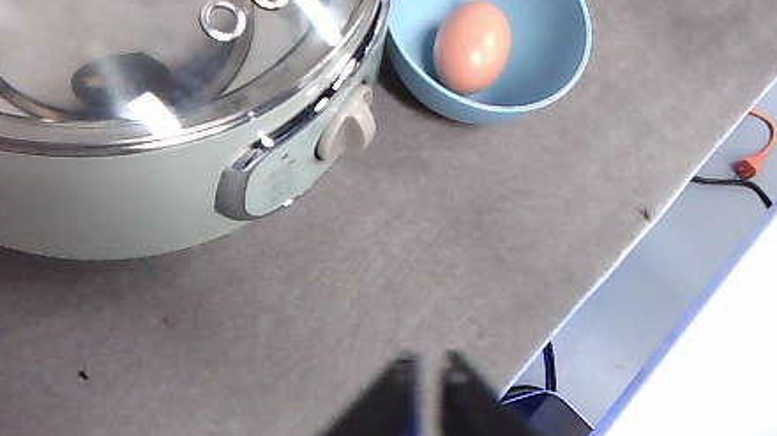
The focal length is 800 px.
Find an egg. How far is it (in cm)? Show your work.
Position in the image: (474, 37)
Endpoints: (435, 47), (511, 47)
Span in pixels = 511 - 435 = 76 px
Real span ≈ 4.4 cm
Depth = focal length × real span / span in pixels = 800 × 4.4 / 76 = 46.3 cm
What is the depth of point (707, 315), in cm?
48.3
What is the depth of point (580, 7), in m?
0.448
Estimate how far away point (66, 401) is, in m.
0.371
